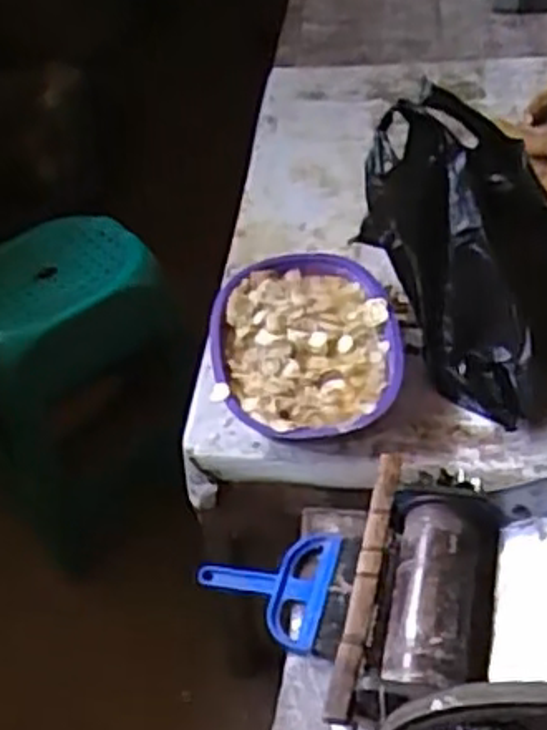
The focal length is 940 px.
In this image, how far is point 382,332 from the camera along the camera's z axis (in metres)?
1.130

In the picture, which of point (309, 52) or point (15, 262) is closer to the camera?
point (15, 262)

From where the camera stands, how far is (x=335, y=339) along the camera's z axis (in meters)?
1.127

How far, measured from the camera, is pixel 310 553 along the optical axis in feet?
3.142

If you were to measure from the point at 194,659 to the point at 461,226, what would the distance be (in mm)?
857

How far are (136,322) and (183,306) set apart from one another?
9.4 cm

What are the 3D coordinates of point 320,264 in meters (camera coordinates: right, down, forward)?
(0.060, -0.127, 1.222)

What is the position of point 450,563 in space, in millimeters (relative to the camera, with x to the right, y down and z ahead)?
(127, 143, 677)

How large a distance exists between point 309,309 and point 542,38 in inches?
36.96

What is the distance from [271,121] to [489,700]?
1.271 meters

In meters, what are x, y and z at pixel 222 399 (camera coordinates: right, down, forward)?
(-0.058, 0.039, 1.073)

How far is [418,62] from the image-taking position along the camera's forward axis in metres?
1.733

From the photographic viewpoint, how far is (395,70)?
67.51 inches

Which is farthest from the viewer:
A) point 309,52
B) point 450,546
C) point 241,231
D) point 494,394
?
point 309,52

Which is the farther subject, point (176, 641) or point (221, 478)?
point (176, 641)

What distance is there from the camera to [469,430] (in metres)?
1.094

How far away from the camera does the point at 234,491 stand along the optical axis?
1.118 m

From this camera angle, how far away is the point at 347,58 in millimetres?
1732

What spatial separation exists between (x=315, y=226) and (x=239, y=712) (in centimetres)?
76.3

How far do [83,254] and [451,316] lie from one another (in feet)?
2.175

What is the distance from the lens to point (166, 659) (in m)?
1.530

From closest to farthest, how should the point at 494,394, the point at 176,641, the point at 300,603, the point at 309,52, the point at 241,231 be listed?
the point at 300,603 → the point at 494,394 → the point at 241,231 → the point at 176,641 → the point at 309,52

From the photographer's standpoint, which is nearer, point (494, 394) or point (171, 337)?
point (494, 394)
